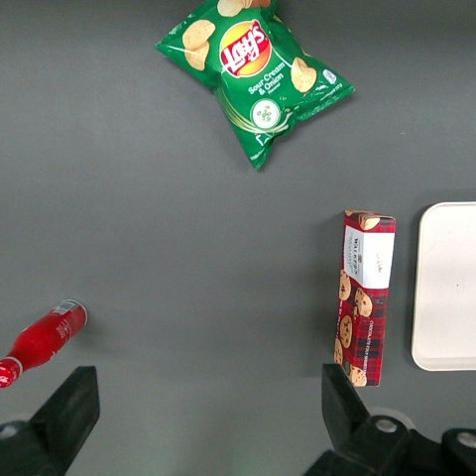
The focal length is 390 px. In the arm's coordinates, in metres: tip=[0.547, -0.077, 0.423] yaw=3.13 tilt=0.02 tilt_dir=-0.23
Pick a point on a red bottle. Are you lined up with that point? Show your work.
Red bottle: at (37, 344)
Going straight down, the gripper lands at: (231, 233)
Gap right in the image: about -0.237 m
Gap up in the image: about -0.120 m
Image right, in the arm's axes = (cos(yaw), sin(yaw)) = (cos(3.13), sin(3.13)) = (-1.000, 0.012)
Image up, in the arm's axes = (-sin(yaw), cos(yaw)) = (-0.012, -1.000)
Move = gap right * image right + gap up * image up = -0.237 * (-1.000, 0.012) + (-0.120) * (-0.012, -1.000) = (0.238, 0.117) m
New position = tip + move = (0.547, -0.077) + (0.238, 0.117) = (0.785, 0.040) m
Distance to move = sqrt(0.238^2 + 0.117^2) = 0.265 m
Lined up (within 0.02 m)? 0.265 >= 0.02, so no
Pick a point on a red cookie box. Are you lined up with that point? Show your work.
Red cookie box: at (369, 232)
Going straight down, the gripper lands at: (231, 233)
Gap right in the image: about 0.177 m
Gap up in the image: about 0.012 m
Image right, in the arm's axes = (cos(yaw), sin(yaw)) = (cos(3.13), sin(3.13)) = (-1.000, 0.012)
Image up, in the arm's axes = (-sin(yaw), cos(yaw)) = (-0.012, -1.000)
Move = gap right * image right + gap up * image up = 0.177 * (-1.000, 0.012) + 0.012 * (-0.012, -1.000) = (-0.177, -0.010) m
New position = tip + move = (0.547, -0.077) + (-0.177, -0.010) = (0.370, -0.087) m
Distance to move = sqrt((-0.177)^2 + (-0.010)^2) = 0.177 m
Lined up (within 0.02 m)? 0.177 >= 0.02, so no
